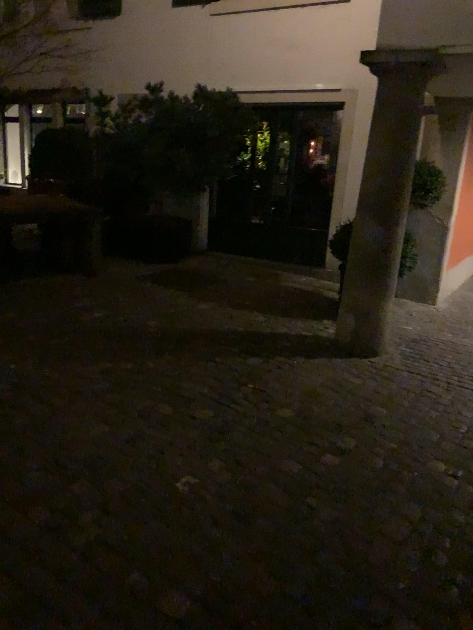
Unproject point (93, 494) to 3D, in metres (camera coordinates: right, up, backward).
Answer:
(-0.60, -0.79, -2.22)

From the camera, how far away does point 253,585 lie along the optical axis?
1.83m

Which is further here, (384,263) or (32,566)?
(384,263)

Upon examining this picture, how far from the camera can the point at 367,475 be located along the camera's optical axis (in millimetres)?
2564

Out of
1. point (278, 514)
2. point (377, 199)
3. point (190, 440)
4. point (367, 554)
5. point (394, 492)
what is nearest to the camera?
point (367, 554)

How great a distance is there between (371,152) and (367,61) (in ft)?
2.04

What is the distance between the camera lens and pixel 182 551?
1962mm

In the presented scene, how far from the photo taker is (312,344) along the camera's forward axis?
13.8 ft

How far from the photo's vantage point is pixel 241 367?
3.69 meters

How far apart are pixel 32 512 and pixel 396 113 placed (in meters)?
3.33

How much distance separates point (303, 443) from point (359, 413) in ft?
1.85

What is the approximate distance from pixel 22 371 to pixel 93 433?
2.89 ft

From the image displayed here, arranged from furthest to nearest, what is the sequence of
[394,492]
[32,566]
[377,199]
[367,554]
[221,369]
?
[377,199], [221,369], [394,492], [367,554], [32,566]

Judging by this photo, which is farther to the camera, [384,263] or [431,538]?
[384,263]

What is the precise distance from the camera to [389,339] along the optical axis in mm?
4512

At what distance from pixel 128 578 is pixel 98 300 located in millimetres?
3287

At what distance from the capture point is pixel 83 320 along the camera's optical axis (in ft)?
14.0

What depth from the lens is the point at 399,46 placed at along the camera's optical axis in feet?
12.1

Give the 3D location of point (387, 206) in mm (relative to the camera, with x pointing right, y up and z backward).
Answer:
(1123, 753, -3879)

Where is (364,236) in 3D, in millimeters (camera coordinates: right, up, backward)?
(986, 549, -3990)

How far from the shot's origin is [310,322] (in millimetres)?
4801

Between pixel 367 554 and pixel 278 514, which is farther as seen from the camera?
pixel 278 514

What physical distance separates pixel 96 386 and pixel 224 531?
55.5 inches
